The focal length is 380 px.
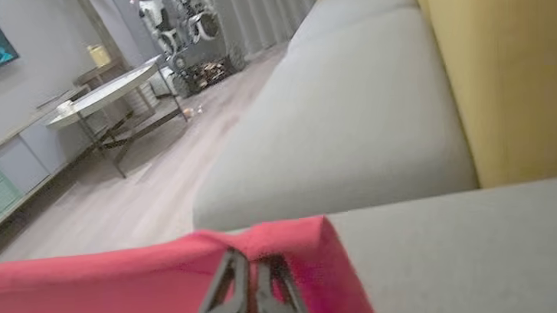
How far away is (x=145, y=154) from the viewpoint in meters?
2.52

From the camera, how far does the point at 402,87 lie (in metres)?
0.89

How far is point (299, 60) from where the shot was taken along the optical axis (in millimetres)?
1392

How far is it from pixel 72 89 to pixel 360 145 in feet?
9.48

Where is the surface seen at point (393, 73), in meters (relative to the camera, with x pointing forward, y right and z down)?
(0.974, 0.273, -0.195)

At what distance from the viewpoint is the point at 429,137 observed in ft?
2.28

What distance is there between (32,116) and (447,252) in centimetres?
285.4

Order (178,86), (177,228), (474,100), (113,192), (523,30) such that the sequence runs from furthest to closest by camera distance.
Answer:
1. (178,86)
2. (113,192)
3. (177,228)
4. (474,100)
5. (523,30)

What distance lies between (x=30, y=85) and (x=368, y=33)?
2630 millimetres

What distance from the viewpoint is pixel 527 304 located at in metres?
0.31

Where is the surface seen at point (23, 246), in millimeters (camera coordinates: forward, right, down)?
(1966, -1434, 490)

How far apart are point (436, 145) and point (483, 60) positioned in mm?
196

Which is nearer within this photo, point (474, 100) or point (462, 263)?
point (462, 263)

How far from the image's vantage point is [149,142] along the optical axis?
8.902 feet

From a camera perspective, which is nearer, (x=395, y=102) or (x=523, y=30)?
(x=523, y=30)

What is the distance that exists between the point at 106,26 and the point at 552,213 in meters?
3.75

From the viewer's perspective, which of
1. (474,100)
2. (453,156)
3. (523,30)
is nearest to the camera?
(523,30)

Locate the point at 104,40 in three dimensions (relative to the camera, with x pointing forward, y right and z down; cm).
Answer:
(336.9, -150.4, -99.9)

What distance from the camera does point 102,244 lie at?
1620 millimetres

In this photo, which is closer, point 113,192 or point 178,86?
point 113,192

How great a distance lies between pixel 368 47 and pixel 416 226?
862mm

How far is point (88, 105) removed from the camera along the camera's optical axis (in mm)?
2154

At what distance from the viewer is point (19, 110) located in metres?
2.69
